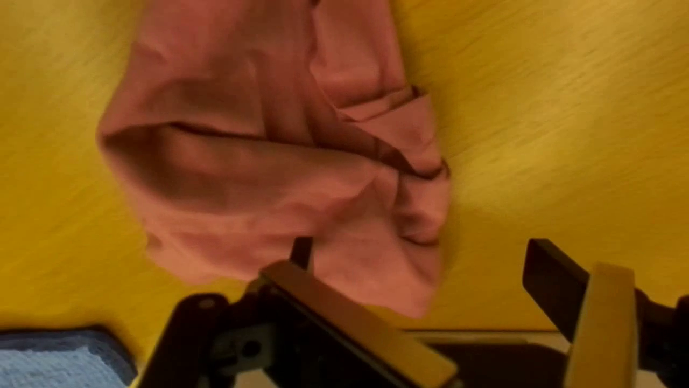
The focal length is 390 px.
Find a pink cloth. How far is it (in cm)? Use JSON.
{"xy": [269, 144], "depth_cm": 19.7}
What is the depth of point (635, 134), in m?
0.222
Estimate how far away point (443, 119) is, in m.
0.214
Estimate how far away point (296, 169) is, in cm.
19.9
